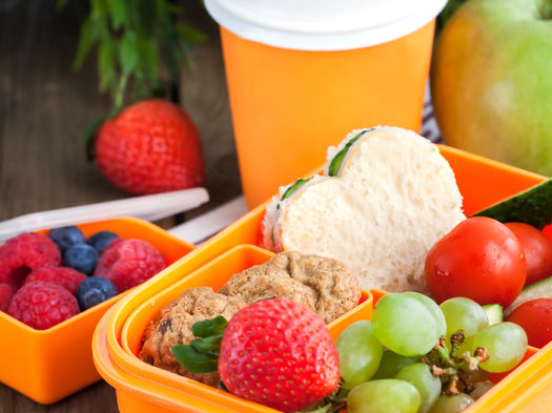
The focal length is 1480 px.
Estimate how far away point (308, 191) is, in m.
0.546
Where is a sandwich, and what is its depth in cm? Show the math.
Position in the image: (370, 208)
Edge pixels: (261, 233), (456, 189)
Apparent span = √((456 − 261)² + (233 − 189)²) = 200 px
True span ≈ 7.5 cm
Depth = focal length × true span ÷ apparent span = 1480 × 7.5 ÷ 200 = 55.5 cm
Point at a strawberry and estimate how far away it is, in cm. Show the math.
Position in the image: (267, 354)
Edge pixels: (175, 346), (339, 365)
Apparent span = √((339 − 175)² + (365 − 346)²) = 165 px
True span ≈ 4.9 cm
Depth = focal length × true span ÷ apparent span = 1480 × 4.9 ÷ 165 = 44.0 cm
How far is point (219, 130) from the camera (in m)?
0.759
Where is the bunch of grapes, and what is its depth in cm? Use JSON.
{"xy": [416, 364], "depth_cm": 46.4}
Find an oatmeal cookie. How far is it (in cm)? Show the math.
Position in the image: (299, 283)
Edge pixels: (230, 277), (359, 288)
Apparent span = √((359 − 230)² + (288 − 277)²) = 129 px
True span ≈ 4.3 cm
Depth = focal length × true span ÷ apparent span = 1480 × 4.3 ÷ 129 = 49.3 cm
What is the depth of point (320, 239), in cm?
55.0
